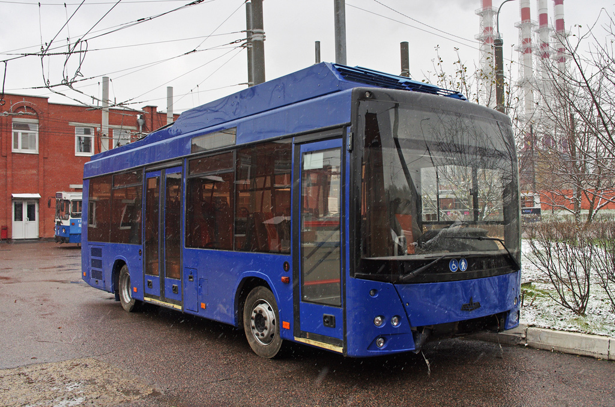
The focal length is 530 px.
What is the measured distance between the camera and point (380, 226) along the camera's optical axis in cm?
501

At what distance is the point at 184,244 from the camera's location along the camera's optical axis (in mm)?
7992

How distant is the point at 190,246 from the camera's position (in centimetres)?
782

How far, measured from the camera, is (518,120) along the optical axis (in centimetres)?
1203

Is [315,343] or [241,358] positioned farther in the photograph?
[241,358]

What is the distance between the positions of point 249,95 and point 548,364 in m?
4.86

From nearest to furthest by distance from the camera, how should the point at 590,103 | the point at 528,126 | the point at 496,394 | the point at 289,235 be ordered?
1. the point at 496,394
2. the point at 289,235
3. the point at 590,103
4. the point at 528,126

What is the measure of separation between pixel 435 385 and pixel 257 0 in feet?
30.2

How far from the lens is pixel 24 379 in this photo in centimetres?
575

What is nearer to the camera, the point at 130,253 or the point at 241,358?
the point at 241,358

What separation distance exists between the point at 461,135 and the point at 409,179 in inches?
38.0

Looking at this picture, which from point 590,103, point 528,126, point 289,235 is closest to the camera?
point 289,235

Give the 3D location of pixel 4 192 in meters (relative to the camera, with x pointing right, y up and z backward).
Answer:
(-19.53, 0.72, -34.22)

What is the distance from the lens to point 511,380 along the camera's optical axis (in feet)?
17.6

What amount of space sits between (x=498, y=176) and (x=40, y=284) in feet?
39.7

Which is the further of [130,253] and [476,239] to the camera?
[130,253]

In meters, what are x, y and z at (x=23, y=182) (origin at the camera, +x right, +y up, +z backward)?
(-18.64, 1.36, -34.88)

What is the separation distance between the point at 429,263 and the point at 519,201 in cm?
180

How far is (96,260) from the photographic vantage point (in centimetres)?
1111

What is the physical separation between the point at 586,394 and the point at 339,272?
2543 mm

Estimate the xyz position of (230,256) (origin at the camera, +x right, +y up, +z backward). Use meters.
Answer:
(-1.00, -0.68, -6.91)

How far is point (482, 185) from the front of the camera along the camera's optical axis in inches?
228

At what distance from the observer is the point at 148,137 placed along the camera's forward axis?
9.59 meters
